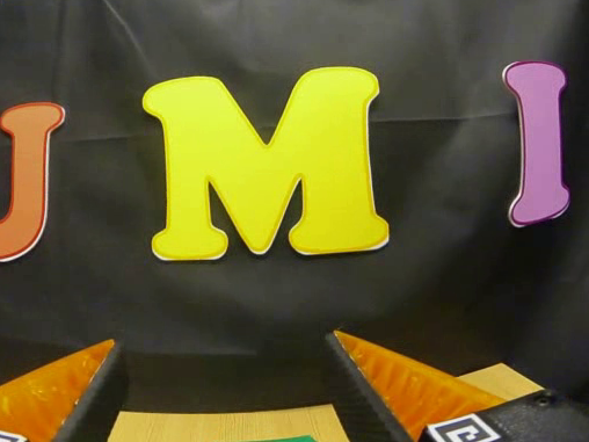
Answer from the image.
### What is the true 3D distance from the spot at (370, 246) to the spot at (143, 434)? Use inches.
about 19.9in

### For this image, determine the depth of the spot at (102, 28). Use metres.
about 0.433m

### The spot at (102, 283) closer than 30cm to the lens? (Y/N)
N

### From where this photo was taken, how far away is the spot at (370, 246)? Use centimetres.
about 53.1cm

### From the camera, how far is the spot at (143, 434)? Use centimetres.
about 48.9cm

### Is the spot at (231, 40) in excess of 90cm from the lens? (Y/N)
N

